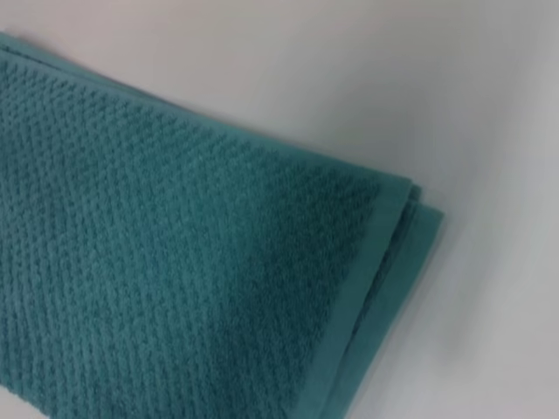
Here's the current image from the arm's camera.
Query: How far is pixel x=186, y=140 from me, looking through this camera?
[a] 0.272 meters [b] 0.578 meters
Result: [a] 0.272 meters
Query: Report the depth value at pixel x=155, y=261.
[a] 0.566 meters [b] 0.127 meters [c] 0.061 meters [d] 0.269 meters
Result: [d] 0.269 meters
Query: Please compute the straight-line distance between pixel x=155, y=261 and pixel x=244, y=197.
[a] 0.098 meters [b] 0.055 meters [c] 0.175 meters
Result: [b] 0.055 meters
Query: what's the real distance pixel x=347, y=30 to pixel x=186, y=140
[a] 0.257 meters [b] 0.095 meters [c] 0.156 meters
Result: [b] 0.095 meters
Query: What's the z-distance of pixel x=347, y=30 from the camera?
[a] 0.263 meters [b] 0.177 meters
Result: [a] 0.263 meters
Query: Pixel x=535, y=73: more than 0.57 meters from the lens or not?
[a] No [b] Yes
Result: [a] No
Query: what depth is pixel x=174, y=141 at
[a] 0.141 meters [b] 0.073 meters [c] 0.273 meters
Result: [c] 0.273 meters
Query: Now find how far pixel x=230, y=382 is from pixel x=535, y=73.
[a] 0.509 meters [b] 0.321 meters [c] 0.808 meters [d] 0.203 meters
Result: [d] 0.203 meters
